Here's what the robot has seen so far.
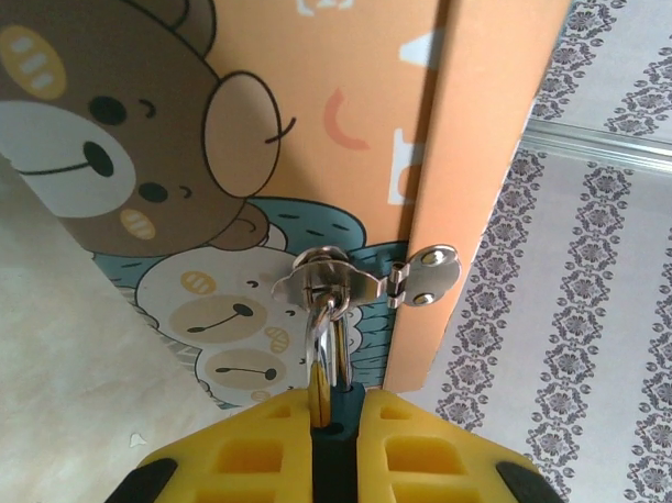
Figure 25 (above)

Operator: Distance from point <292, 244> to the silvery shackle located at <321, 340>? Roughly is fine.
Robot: 0.02 metres
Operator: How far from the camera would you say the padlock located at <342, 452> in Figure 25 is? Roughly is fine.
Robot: 0.07 metres
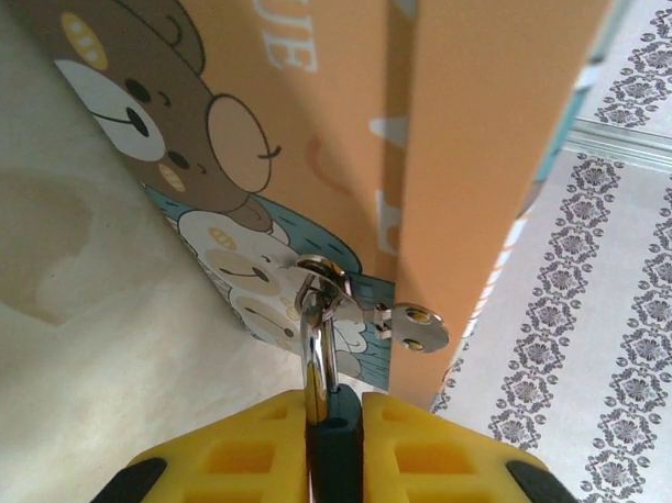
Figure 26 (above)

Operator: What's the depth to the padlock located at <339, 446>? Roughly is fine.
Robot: 0.08 metres
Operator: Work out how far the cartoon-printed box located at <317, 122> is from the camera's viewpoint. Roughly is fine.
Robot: 0.05 metres
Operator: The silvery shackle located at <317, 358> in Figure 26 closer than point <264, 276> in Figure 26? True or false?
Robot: true
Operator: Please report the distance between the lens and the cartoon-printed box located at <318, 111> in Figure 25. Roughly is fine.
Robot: 0.06 metres
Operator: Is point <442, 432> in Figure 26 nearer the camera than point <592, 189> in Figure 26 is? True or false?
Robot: true
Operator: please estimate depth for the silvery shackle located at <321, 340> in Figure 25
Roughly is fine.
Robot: 0.08 metres
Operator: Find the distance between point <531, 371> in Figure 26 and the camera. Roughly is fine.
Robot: 0.64 metres
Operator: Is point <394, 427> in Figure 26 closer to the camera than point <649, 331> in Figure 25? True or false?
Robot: true
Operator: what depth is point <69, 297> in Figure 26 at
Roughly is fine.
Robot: 0.09 metres
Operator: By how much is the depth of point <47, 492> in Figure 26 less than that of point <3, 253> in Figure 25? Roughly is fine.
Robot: 0.02 metres
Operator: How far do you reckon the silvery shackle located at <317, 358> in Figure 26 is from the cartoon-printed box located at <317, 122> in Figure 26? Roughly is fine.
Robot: 0.05 metres
